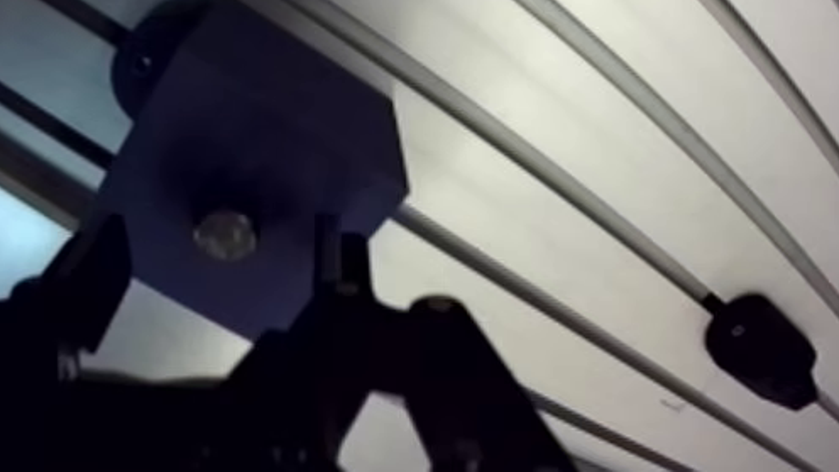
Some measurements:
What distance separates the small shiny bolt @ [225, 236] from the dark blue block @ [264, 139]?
30 millimeters

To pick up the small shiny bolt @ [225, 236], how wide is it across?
18 millimeters

